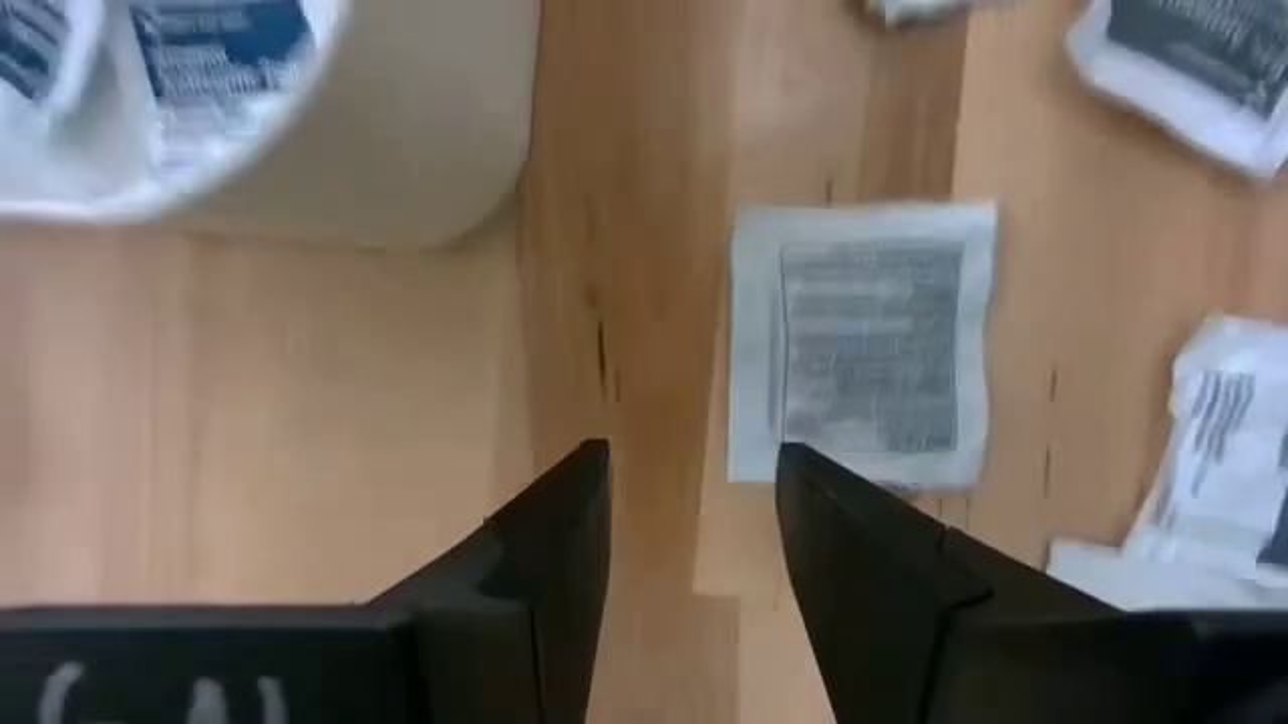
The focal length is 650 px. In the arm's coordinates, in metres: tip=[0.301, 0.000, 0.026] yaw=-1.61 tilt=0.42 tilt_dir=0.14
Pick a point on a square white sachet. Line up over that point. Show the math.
Square white sachet: at (862, 344)
Spot straight below the gripper: (707, 469)
Gap right in the image: about 0.030 m
Gap up in the image: about 0.024 m
Image right, in the arm's axes = (cos(yaw), sin(yaw)) = (cos(-1.61), sin(-1.61)) = (-0.039, -0.999)
Image up, in the arm's axes = (-sin(yaw), cos(yaw)) = (0.999, -0.039)
Move = gap right * image right + gap up * image up = 0.030 * (-0.039, -0.999) + 0.024 * (0.999, -0.039) = (0.023, -0.031) m
Target = tip + move = (0.301, 0.000) + (0.023, -0.031) = (0.324, -0.031) m
Distance to move = sqrt(0.023^2 + (-0.031)^2) = 0.039 m
Lined up before moving (within 0.02 m)? 0.039 >= 0.02, so no
